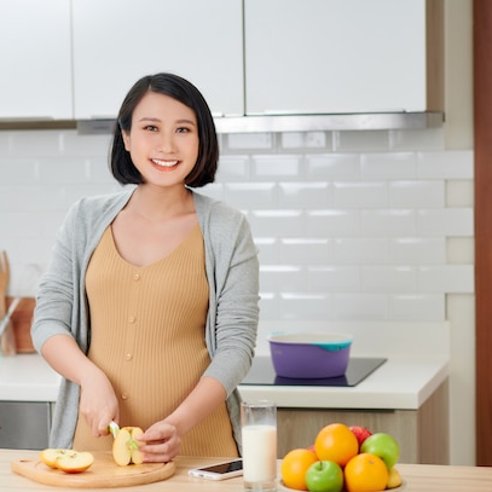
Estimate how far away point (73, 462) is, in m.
2.087
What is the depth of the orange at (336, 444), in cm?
192.0
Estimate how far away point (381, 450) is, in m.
1.924
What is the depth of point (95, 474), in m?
2.076
